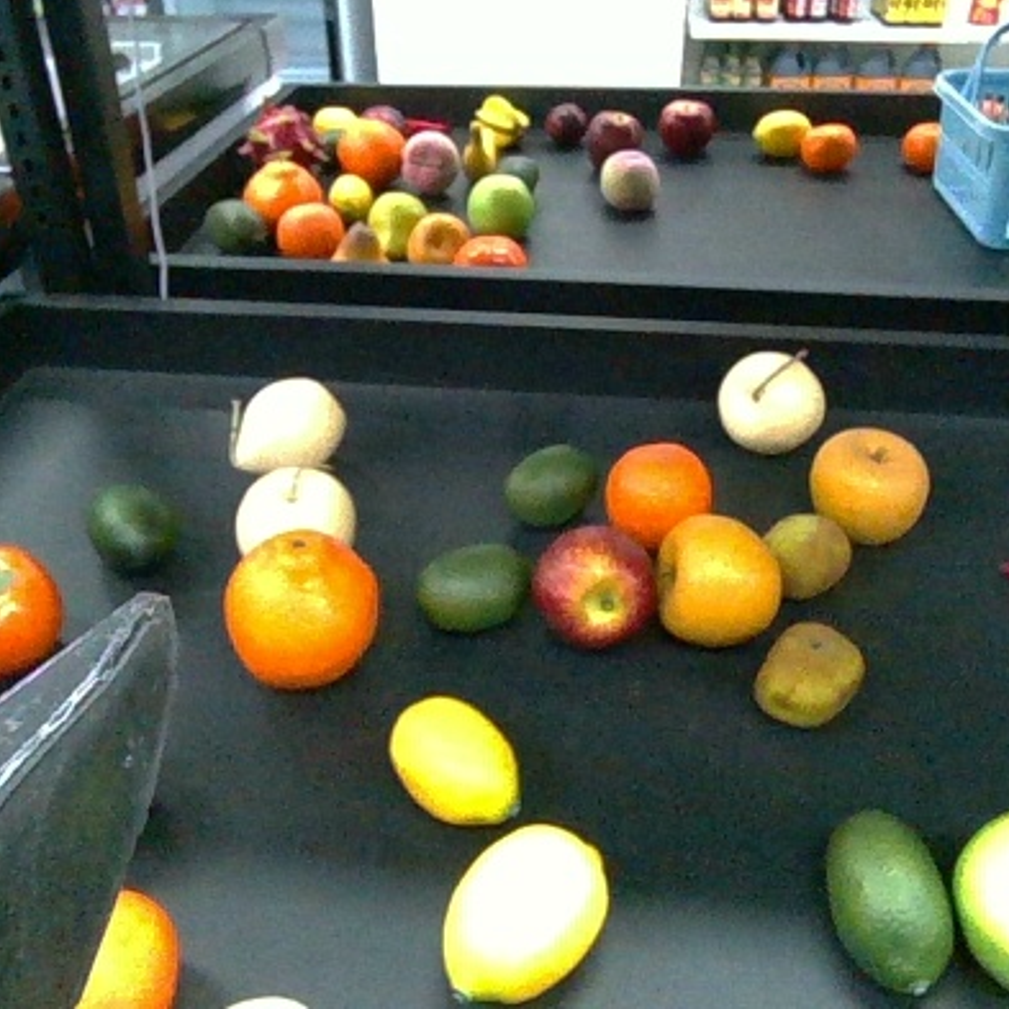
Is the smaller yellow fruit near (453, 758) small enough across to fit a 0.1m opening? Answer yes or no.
yes

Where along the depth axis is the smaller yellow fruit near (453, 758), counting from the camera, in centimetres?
56.7cm

